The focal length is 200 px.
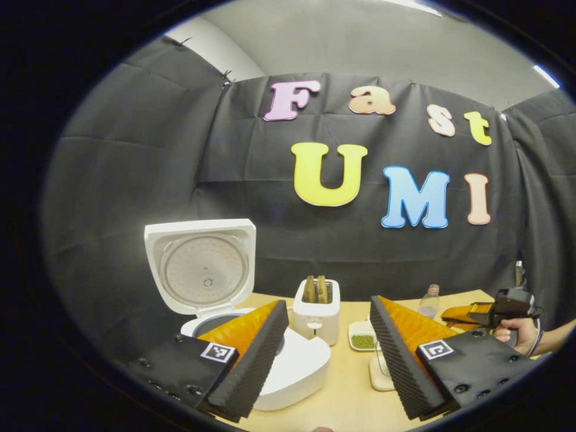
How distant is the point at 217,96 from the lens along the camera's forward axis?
89.0 cm

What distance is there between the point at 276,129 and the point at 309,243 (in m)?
0.655

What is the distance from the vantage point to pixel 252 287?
488mm

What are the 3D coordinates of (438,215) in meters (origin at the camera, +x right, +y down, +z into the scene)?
(0.702, -0.009, 0.695)

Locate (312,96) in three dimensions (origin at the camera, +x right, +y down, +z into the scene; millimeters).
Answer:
(97, -739, 846)

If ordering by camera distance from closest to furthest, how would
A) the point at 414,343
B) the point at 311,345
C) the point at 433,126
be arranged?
1. the point at 414,343
2. the point at 311,345
3. the point at 433,126

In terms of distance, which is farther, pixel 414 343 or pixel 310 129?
pixel 310 129

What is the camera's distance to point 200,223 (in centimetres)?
36.1

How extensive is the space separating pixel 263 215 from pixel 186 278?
0.562m

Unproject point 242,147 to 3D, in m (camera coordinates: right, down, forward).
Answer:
(-0.241, -0.386, 0.898)

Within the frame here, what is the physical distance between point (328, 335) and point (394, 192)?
0.720m

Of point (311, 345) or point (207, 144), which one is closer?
point (311, 345)

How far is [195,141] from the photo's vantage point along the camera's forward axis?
851 millimetres

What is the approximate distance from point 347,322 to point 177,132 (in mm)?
1194

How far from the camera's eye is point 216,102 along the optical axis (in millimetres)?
900

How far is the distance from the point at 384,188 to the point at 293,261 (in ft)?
1.873

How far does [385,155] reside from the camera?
0.771m

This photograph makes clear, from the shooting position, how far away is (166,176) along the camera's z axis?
2.435ft

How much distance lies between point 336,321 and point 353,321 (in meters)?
0.200

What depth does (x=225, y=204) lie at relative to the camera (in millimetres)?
913

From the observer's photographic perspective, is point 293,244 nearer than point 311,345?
No

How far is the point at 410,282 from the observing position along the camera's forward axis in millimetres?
741

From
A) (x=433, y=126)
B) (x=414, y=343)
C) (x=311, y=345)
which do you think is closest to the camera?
(x=414, y=343)
